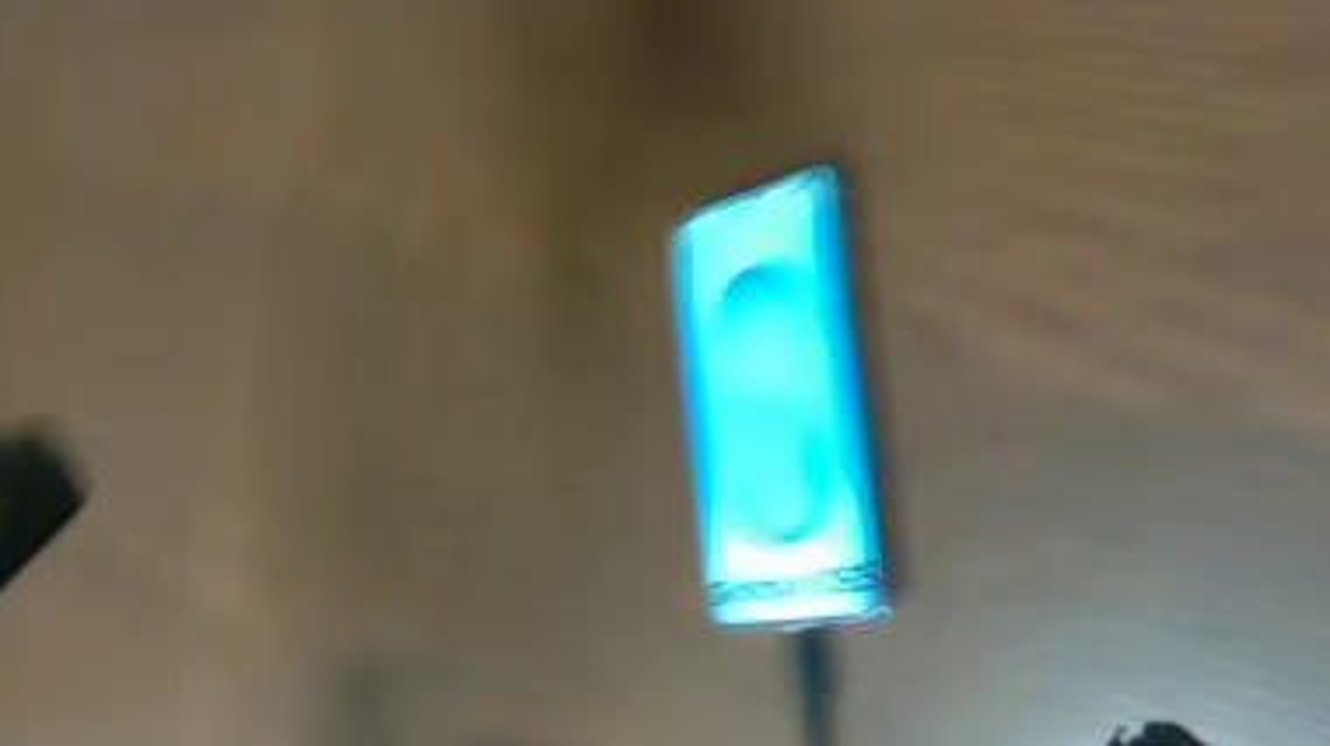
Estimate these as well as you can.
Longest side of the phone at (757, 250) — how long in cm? 14.6 cm
